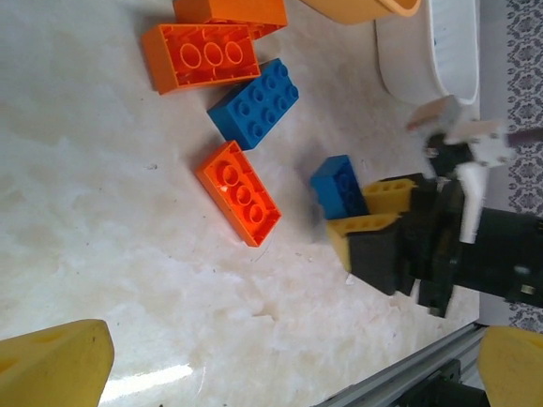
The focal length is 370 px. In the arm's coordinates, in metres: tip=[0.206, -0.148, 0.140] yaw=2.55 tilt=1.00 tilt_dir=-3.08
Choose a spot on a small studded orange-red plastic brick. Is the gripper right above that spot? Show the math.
Small studded orange-red plastic brick: at (225, 174)
Where the gripper would land: (86, 291)
Error right in the image: about 0.074 m
Error up in the image: about 0.065 m
Image right, in the arm's axes = (cos(yaw), sin(yaw)) = (cos(2.55), sin(2.55)) = (-0.830, 0.558)
Image up, in the arm's axes = (-sin(yaw), cos(yaw)) = (-0.558, -0.830)
Move = error right * image right + error up * image up = 0.074 * (-0.830, 0.558) + 0.065 * (-0.558, -0.830) = (-0.098, -0.013) m
Target = tip + move = (0.206, -0.148) + (-0.098, -0.013) = (0.108, -0.161) m
Length of the move = sqrt((-0.098)^2 + (-0.013)^2) = 0.099 m
Lined up (within 0.02 m)? 0.099 >= 0.02, so no
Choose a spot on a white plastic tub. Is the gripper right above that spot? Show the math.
White plastic tub: at (427, 49)
Where the gripper would land: (86, 291)
Error right in the image: about 0.264 m
Error up in the image: about 0.206 m
Image right, in the arm's axes = (cos(yaw), sin(yaw)) = (cos(2.55), sin(2.55)) = (-0.830, 0.558)
Image up, in the arm's axes = (-sin(yaw), cos(yaw)) = (-0.558, -0.830)
Move = error right * image right + error up * image up = 0.264 * (-0.830, 0.558) + 0.206 * (-0.558, -0.830) = (-0.334, -0.024) m
Target = tip + move = (0.206, -0.148) + (-0.334, -0.024) = (-0.128, -0.172) m
Length of the move = sqrt((-0.334)^2 + (-0.024)^2) = 0.335 m
Lined up (within 0.02 m)? 0.335 >= 0.02, so no
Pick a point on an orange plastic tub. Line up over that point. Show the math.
Orange plastic tub: at (350, 1)
Where the gripper would land: (86, 291)
Error right in the image: about 0.164 m
Error up in the image: about 0.211 m
Image right, in the arm's axes = (cos(yaw), sin(yaw)) = (cos(2.55), sin(2.55)) = (-0.830, 0.558)
Image up, in the arm's axes = (-sin(yaw), cos(yaw)) = (-0.558, -0.830)
Move = error right * image right + error up * image up = 0.164 * (-0.830, 0.558) + 0.211 * (-0.558, -0.830) = (-0.254, -0.084) m
Target = tip + move = (0.206, -0.148) + (-0.254, -0.084) = (-0.048, -0.232) m
Length of the move = sqrt((-0.254)^2 + (-0.084)^2) = 0.268 m
Lined up to begin with (within 0.02 m)? 0.268 >= 0.02, so no
